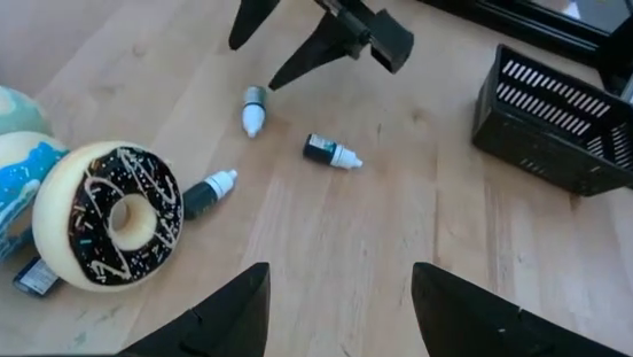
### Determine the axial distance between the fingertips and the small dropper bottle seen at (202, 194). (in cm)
14.3 cm

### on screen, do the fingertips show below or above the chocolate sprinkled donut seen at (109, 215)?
Below

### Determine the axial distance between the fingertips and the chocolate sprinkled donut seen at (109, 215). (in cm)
7.9 cm

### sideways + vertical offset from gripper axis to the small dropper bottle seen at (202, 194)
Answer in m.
Left: 0.081 m; down: 0.020 m

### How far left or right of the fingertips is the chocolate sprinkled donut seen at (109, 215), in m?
Left: 0.110 m

